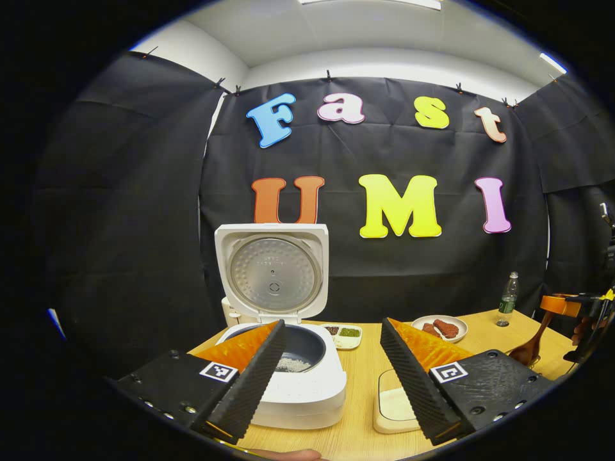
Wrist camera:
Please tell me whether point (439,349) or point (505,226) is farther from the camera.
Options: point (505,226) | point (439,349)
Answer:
point (505,226)
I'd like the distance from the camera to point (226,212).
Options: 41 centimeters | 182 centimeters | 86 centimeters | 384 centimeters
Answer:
86 centimeters
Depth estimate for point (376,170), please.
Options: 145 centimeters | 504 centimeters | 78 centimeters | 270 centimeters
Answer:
78 centimeters
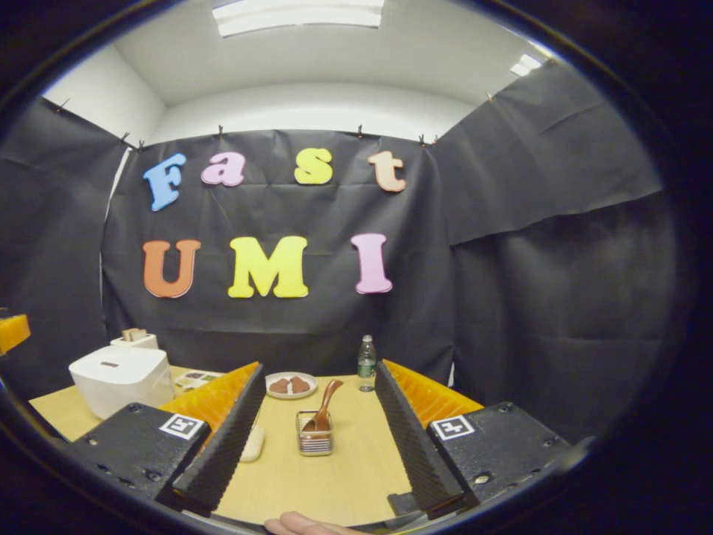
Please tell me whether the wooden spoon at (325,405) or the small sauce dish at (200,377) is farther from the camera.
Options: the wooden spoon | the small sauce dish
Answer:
the small sauce dish
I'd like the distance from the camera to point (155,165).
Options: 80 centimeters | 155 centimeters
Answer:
80 centimeters
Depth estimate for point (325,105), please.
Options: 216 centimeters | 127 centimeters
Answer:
127 centimeters
